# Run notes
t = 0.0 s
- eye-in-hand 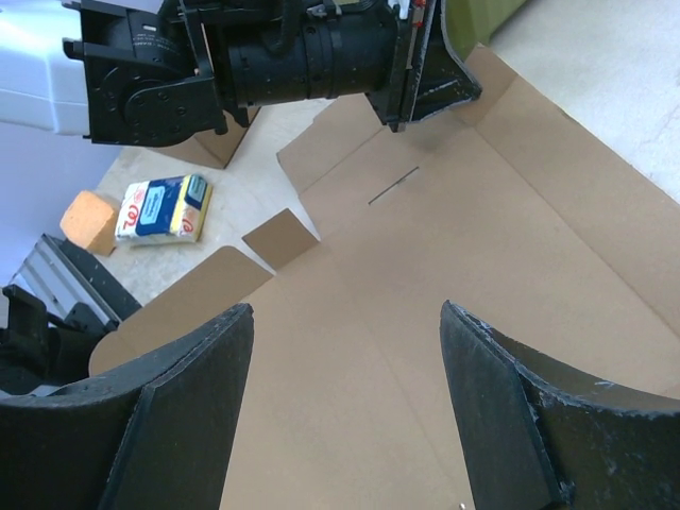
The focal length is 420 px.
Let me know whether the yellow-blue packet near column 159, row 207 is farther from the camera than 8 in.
Yep.
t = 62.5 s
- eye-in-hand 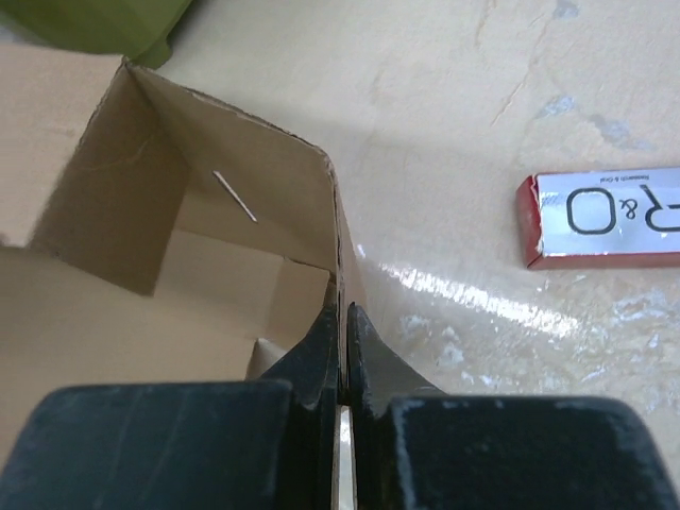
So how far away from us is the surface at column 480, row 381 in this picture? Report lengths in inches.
10 in.
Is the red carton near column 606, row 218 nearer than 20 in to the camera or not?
Yep.
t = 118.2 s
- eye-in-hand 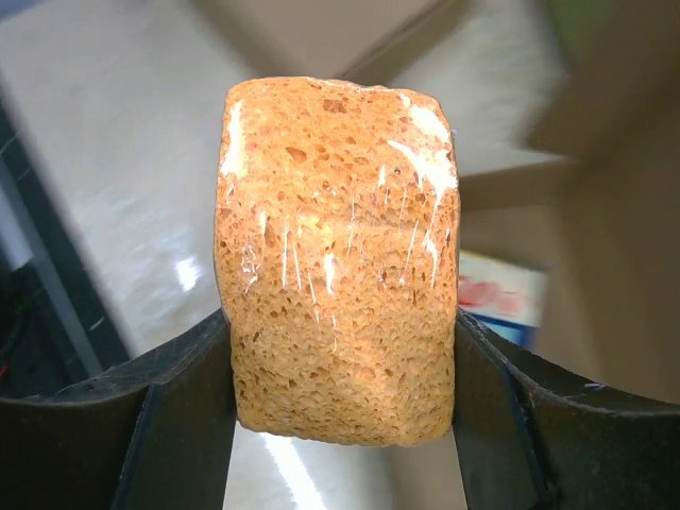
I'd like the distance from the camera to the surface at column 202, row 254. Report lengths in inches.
13 in.
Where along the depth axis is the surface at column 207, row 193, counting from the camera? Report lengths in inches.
14 in.
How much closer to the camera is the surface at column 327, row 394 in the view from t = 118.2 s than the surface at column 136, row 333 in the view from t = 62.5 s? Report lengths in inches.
8 in.
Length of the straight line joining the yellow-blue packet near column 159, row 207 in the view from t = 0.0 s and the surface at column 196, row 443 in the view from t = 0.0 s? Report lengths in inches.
19 in.
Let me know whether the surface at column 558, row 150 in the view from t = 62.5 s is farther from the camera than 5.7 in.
Yep.
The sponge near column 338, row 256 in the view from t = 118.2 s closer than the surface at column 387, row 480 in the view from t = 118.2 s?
Yep.
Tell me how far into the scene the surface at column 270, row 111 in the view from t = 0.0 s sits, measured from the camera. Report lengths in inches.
21 in.
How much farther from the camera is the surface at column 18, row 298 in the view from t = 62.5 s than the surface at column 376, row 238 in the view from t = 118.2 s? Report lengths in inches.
8 in.
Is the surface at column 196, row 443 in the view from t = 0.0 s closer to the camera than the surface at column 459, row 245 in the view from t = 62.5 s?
Yep.
